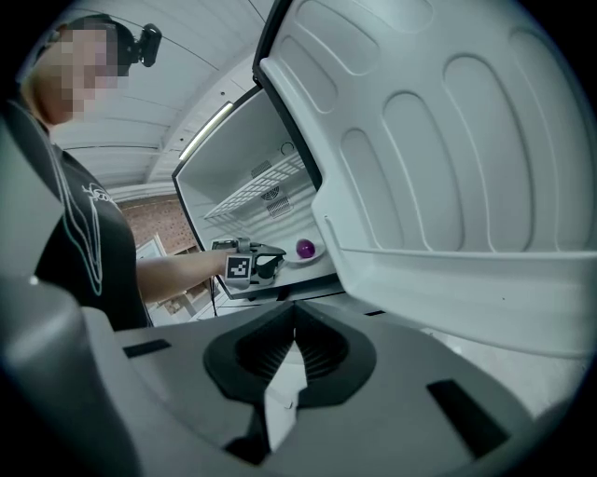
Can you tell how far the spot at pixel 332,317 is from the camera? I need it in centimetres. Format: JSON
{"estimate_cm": 7.8}
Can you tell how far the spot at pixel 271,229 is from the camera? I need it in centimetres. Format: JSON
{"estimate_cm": 54.2}
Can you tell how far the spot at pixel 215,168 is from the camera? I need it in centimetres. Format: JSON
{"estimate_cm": 40.1}
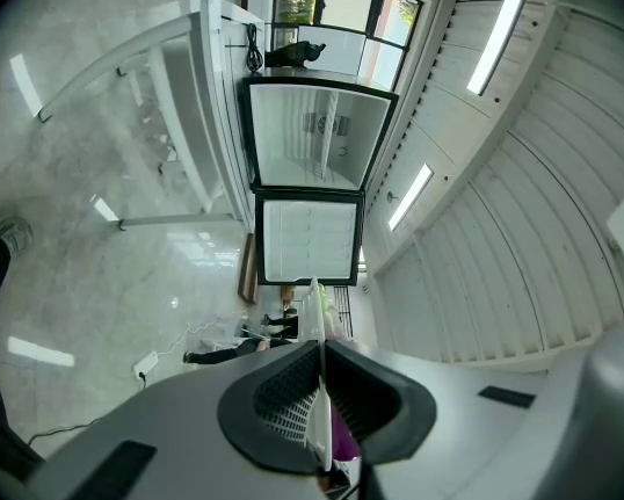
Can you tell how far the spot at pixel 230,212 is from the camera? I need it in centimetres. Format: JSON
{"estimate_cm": 74.9}
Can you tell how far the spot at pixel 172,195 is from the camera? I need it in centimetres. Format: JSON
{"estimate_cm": 112.8}
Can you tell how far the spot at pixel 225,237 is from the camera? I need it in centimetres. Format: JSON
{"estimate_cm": 229.4}
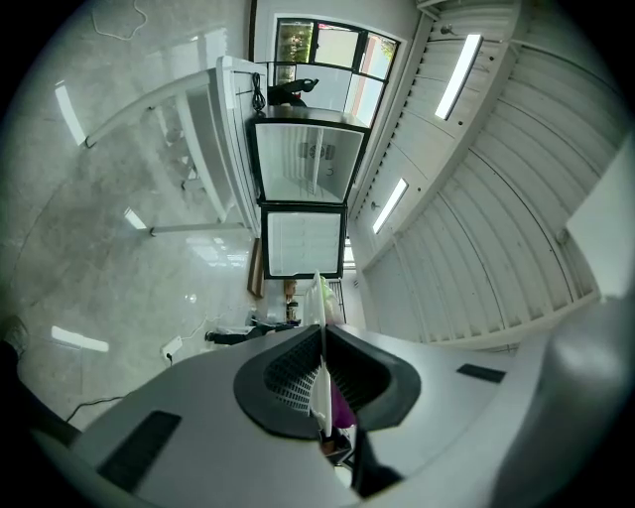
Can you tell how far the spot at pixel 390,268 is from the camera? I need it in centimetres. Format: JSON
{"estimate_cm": 300.1}
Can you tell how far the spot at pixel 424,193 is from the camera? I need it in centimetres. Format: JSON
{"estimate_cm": 180.9}
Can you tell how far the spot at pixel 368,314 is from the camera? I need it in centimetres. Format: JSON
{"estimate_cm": 344.0}
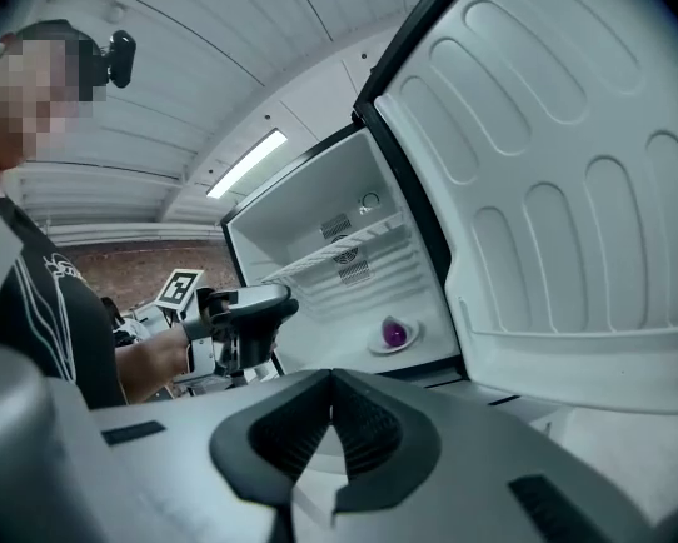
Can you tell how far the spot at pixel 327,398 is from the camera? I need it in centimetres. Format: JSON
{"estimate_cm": 9.4}
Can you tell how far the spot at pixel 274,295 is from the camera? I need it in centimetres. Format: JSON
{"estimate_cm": 23.7}
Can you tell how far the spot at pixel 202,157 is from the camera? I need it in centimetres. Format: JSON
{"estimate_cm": 163.7}
